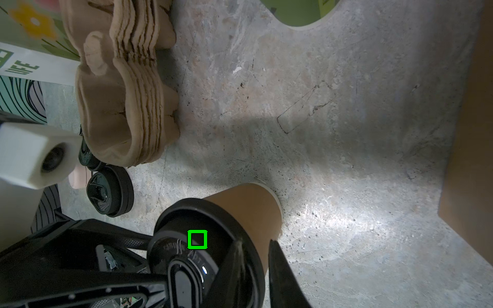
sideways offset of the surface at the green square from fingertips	30 millimeters left.
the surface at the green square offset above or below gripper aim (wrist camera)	3 millimeters up.
